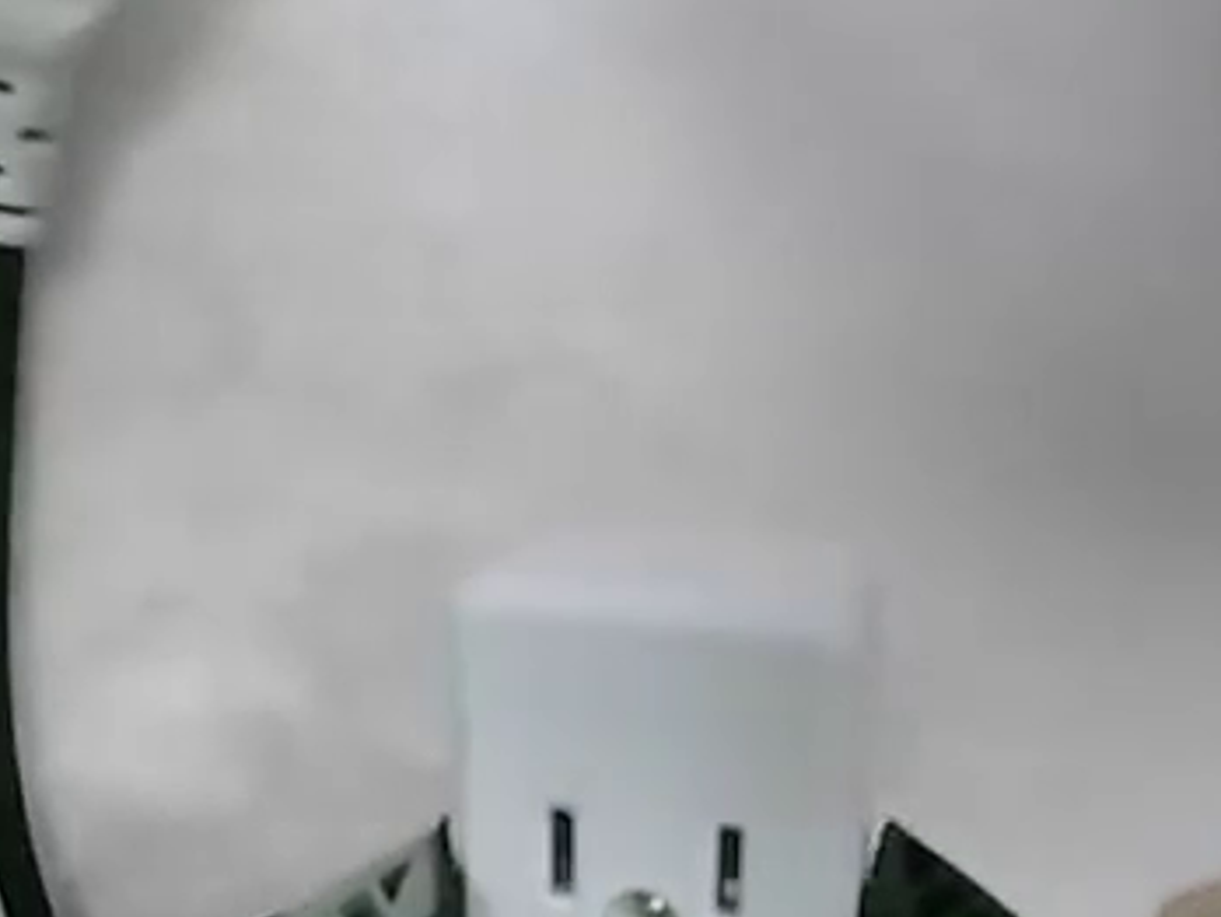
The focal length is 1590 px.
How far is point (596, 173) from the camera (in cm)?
13.6
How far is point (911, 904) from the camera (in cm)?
11.7
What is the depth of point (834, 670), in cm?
10.4
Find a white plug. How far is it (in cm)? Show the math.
Location: (666, 705)
Edge pixels: (470, 910), (855, 910)
Size in pixels = 855 - 470 = 385 px
Physical size: about 2.8 cm
Distance from the camera = focal length * physical size / size in pixels = 1590 * 2.8 / 385 = 11.6 cm
